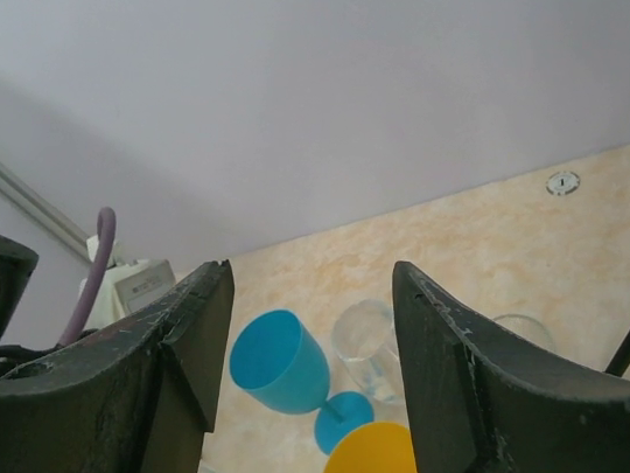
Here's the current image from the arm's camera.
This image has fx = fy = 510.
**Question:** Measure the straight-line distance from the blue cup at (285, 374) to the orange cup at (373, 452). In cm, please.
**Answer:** 10.7

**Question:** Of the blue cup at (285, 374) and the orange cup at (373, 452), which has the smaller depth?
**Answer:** orange cup

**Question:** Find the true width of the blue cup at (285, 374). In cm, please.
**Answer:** 7.9

